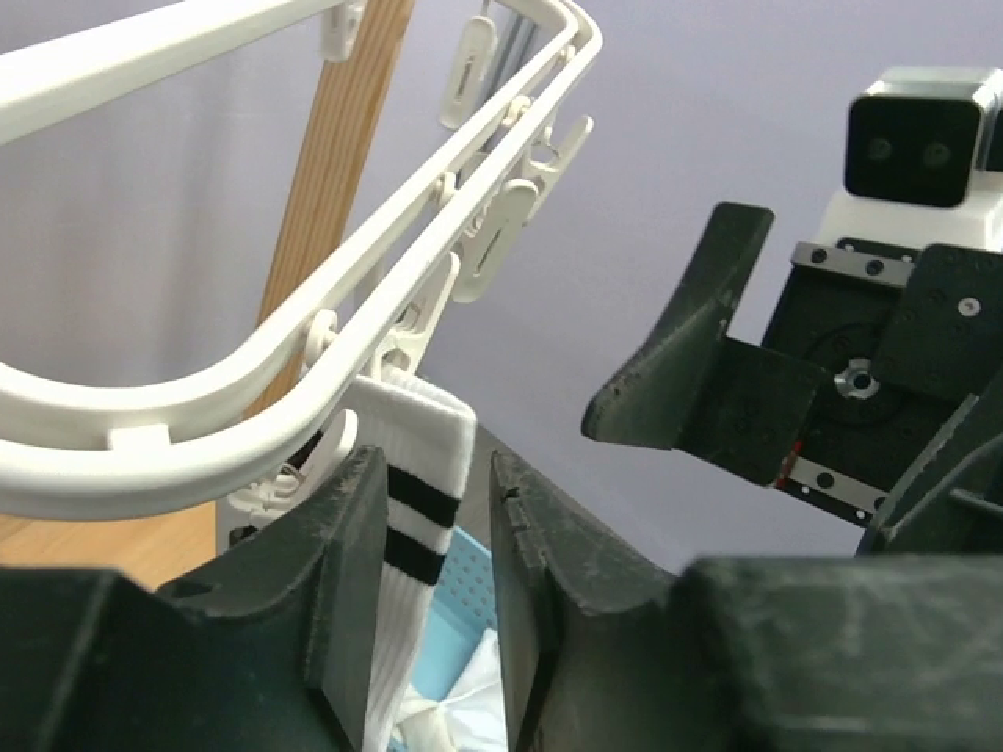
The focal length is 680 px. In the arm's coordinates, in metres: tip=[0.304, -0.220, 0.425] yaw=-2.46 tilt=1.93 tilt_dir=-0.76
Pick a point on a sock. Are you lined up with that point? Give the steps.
Sock: at (416, 422)
Going straight down, the gripper lands at: (415, 506)
Offset right in the picture ≈ -0.005 m
Offset up in the picture ≈ 0.009 m
Picture right, in the arm's axes = (cos(yaw), sin(yaw)) = (cos(-2.46), sin(-2.46)) = (-0.777, -0.630)
Picture up, in the arm's axes = (-sin(yaw), cos(yaw)) = (0.630, -0.777)
Move = offset right × picture right + offset up × picture up = -0.005 × (-0.777, -0.630) + 0.009 × (0.630, -0.777) = (0.010, -0.004) m
Target = tip + move = (0.304, -0.220) + (0.010, -0.004) = (0.314, -0.224) m
Length of the move = √(0.010² + (-0.004)²) = 0.011 m
Lined up (within 0.02 m)? 0.011 < 0.02, so yes
